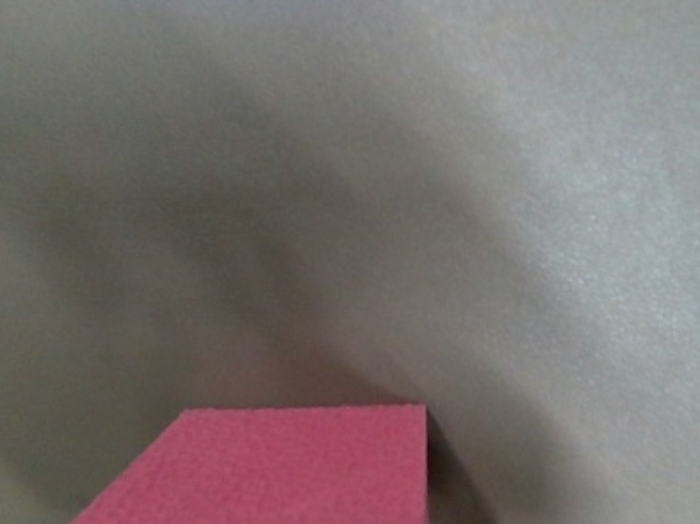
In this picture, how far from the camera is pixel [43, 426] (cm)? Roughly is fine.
It's 17 cm away.

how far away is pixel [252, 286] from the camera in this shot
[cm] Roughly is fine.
Maybe 16 cm.

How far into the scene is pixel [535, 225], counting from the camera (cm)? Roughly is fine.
I'd say 15 cm.

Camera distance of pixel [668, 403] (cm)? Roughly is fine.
The depth is 15 cm.

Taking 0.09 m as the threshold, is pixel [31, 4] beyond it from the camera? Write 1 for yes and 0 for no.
1

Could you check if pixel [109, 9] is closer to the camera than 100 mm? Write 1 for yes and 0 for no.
0

